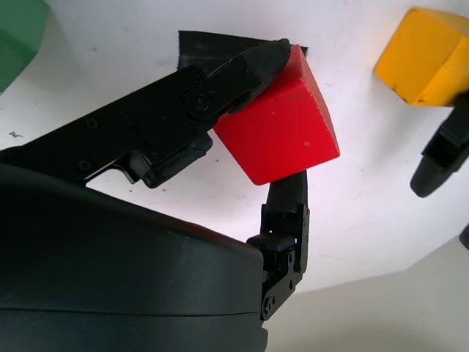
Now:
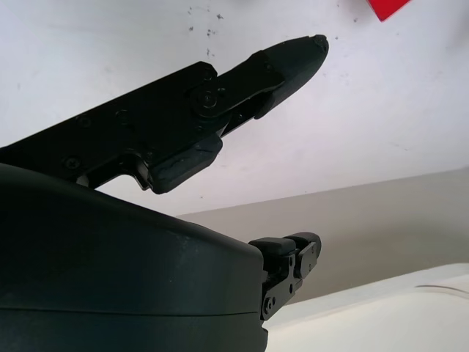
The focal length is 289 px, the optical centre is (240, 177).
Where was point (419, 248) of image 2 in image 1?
out of view
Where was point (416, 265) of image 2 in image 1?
out of view
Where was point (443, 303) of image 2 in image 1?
out of view
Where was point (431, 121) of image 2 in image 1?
[363, 232]
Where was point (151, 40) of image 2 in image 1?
out of view
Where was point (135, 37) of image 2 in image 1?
out of view
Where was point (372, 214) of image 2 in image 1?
[321, 313]
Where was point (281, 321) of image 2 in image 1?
out of view
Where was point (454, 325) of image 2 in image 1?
out of view
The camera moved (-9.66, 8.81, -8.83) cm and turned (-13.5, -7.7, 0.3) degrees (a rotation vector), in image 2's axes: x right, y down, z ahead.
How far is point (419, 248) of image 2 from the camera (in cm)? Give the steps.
In image 1: out of view, so can't triangulate
Depth by eye ≈ 109.8 cm
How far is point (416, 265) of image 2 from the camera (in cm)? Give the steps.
In image 1: out of view, so can't triangulate
Depth by eye ≈ 106.7 cm
